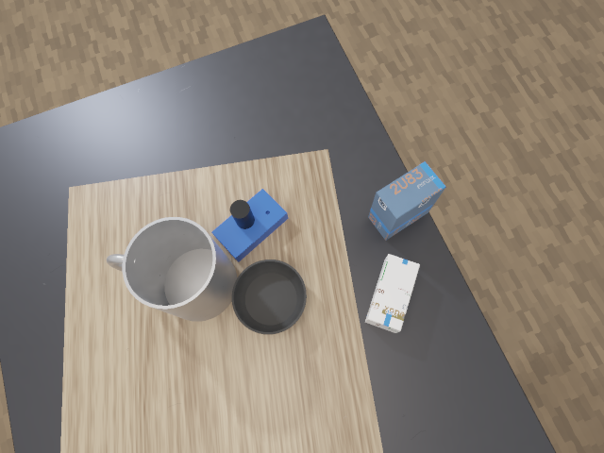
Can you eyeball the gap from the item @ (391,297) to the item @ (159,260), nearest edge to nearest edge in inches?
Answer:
Around 6.1 in
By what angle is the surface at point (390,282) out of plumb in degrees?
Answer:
Around 90°
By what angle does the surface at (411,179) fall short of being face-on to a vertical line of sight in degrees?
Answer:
Around 0°
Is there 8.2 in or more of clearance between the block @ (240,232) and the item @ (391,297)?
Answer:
Nope
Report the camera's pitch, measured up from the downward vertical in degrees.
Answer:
Around 18°
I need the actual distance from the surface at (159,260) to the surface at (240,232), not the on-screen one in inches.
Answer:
Around 3.8 in
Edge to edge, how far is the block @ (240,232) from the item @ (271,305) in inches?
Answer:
Around 0.8 in
